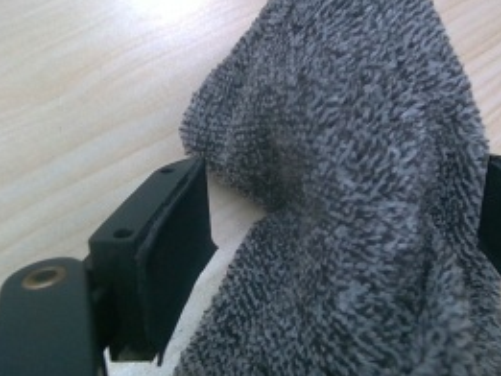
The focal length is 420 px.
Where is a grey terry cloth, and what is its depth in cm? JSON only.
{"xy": [331, 125], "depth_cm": 9.3}
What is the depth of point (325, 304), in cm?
8.3
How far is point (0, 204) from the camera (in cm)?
13.9
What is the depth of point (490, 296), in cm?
9.7
